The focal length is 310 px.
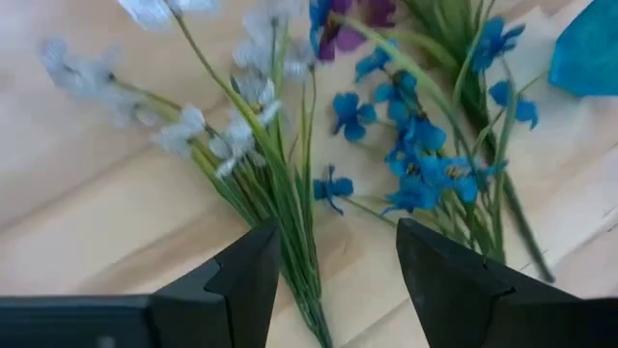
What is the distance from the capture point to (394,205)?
247 mm

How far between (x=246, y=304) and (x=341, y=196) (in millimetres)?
182

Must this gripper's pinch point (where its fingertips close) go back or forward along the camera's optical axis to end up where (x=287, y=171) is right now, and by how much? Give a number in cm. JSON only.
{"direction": "forward", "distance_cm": 11.2}

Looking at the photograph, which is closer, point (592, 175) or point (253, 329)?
point (253, 329)

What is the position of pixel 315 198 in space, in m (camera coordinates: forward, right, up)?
(0.236, 0.003, -0.016)

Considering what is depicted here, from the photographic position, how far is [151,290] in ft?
0.691

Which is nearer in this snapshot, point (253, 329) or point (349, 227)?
point (253, 329)

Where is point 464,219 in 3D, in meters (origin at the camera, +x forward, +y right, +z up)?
(0.231, 0.114, -0.032)

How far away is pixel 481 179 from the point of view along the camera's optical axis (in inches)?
9.17

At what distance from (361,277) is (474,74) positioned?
0.602 feet

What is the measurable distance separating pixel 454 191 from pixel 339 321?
5.01 inches

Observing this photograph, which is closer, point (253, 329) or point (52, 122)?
point (253, 329)

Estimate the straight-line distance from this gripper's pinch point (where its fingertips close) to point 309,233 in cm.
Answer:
11.5

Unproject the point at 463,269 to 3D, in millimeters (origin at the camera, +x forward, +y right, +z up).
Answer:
(68, 33, -20)

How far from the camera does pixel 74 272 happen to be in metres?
0.202

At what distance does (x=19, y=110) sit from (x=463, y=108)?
0.322 m

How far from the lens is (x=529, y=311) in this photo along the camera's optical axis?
5.0 centimetres

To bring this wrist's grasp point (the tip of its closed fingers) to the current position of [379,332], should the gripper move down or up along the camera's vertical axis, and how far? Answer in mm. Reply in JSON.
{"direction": "down", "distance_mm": 100}

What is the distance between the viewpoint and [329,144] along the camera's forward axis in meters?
0.248

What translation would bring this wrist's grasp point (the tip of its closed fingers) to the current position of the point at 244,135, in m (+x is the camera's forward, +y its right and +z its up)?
(0.103, -0.056, 0.047)

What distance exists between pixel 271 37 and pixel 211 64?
0.050 metres

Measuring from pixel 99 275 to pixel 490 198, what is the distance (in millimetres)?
283

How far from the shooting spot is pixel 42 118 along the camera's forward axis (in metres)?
0.208

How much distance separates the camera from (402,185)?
0.227m

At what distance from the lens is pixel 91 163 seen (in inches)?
8.30
